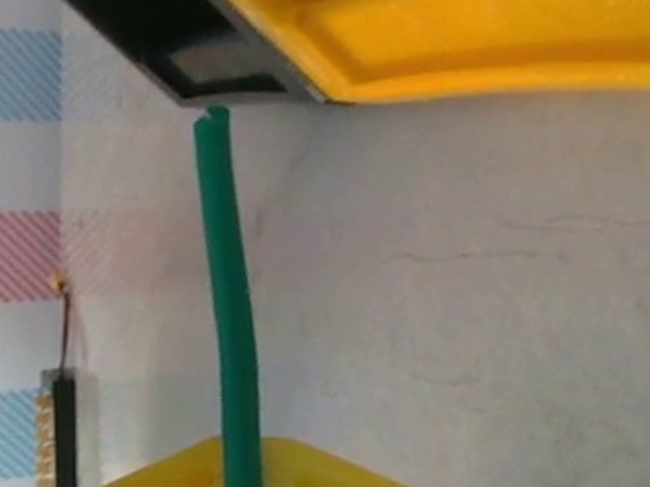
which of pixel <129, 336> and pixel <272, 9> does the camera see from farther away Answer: It would be pixel <129, 336>.
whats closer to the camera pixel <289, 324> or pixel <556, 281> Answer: The nearer one is pixel <556, 281>.
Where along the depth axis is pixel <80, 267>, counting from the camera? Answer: It's roughly 63 centimetres from the lens.
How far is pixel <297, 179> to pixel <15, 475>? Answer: Around 63 centimetres, point to point.
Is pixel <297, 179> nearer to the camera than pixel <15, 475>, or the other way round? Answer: Pixel <297, 179>, it seems.
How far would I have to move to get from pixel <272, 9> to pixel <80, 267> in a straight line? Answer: Estimated: 50 centimetres.
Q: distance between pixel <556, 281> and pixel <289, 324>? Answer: 13 centimetres
